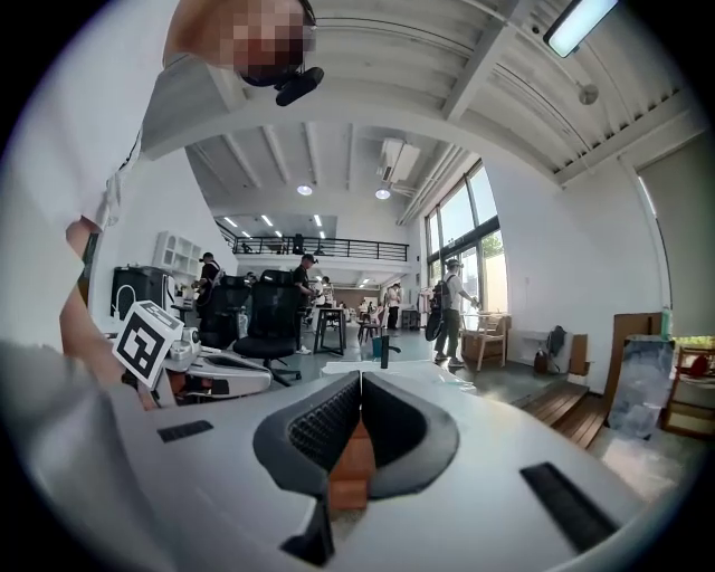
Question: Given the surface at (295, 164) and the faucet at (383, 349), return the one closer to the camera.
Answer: The faucet at (383, 349), it seems.

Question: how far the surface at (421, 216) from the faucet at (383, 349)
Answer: ~22.7 feet

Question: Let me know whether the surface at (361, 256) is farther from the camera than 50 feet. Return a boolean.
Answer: False

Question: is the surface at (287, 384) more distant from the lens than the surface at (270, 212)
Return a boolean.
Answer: False

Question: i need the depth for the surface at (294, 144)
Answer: Approximately 16.5 feet.

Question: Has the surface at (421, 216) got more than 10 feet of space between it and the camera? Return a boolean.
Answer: True

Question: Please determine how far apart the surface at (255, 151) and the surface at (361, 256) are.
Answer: I get 20.7 feet.

